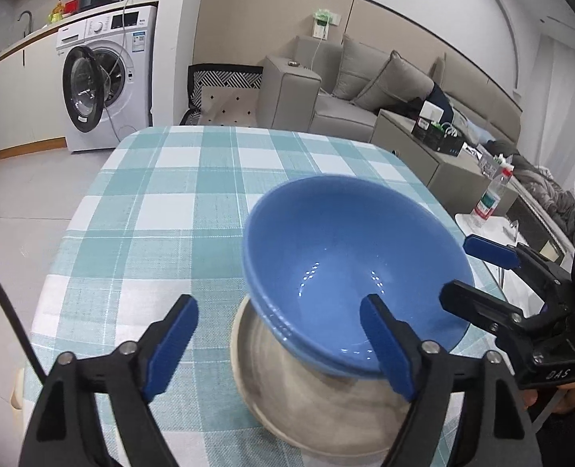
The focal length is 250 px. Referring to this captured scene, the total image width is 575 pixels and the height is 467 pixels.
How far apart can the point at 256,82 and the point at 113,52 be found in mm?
1052

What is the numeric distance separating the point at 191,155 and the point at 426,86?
153.5cm

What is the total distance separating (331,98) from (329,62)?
1.069 ft

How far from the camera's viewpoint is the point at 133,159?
36.6cm

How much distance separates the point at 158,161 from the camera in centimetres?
37.5

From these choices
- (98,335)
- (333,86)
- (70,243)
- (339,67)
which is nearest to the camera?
(98,335)

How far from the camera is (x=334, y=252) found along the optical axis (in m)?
0.218

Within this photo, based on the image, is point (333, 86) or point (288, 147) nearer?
point (288, 147)

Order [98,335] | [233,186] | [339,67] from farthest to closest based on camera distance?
[339,67] → [233,186] → [98,335]

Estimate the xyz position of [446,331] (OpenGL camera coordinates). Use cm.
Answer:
(10.2, -6.3, -12.3)

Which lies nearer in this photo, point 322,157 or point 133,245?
point 133,245

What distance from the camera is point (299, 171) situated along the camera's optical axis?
0.435 metres

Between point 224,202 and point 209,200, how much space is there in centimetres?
2.2

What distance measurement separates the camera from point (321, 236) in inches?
8.44

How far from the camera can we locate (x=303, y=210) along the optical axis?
8.01 inches

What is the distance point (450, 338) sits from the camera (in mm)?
113

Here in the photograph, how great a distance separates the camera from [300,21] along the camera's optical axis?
1.230 m

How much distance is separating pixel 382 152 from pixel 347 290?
54.2cm

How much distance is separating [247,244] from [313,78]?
3.450 feet

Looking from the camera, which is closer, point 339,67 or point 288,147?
point 288,147

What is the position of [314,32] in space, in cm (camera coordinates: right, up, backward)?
(20.1, 138.4, -126.0)

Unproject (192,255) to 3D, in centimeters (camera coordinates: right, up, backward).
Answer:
(-10.6, -2.5, -25.9)

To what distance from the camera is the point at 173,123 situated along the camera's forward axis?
3.890ft
